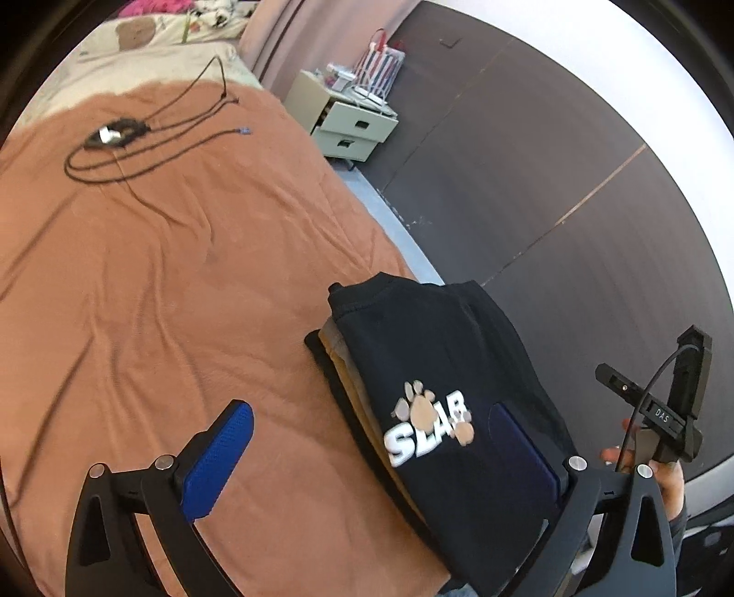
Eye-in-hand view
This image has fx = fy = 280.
In the comparison between point (454,481) and point (160,129), the closer to the camera is point (454,481).
Of point (363,261) and point (372,340), the more remote from the camera is point (363,261).
The distance from point (287,301) to point (363,261) is 5 inches.
The camera is separated from point (442,223) by 46 inches.
Comparing point (287,301) with point (340,504), the nearer to the camera is point (340,504).
Point (454,481) and point (340,504) sit about 4 inches from each other.
